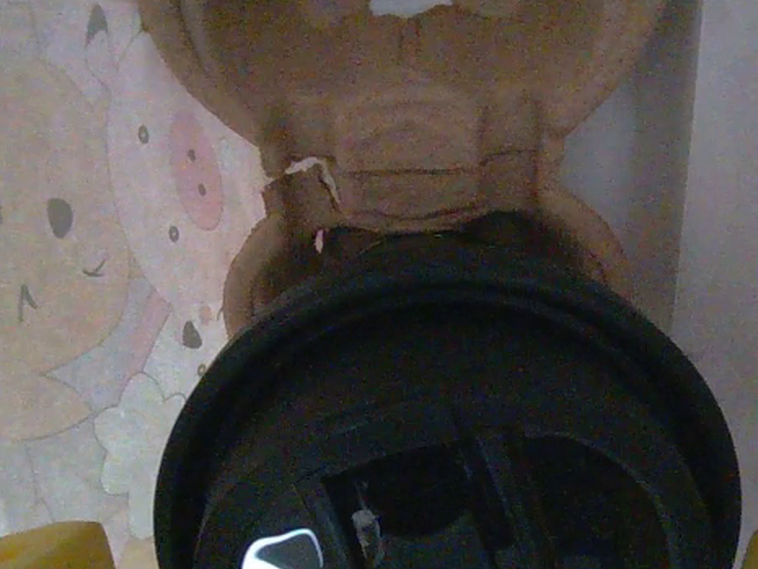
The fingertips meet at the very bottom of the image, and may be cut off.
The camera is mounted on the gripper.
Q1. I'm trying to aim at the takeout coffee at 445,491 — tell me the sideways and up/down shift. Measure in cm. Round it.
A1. 0 to the right; 2 up

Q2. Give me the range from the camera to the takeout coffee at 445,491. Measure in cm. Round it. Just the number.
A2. 8

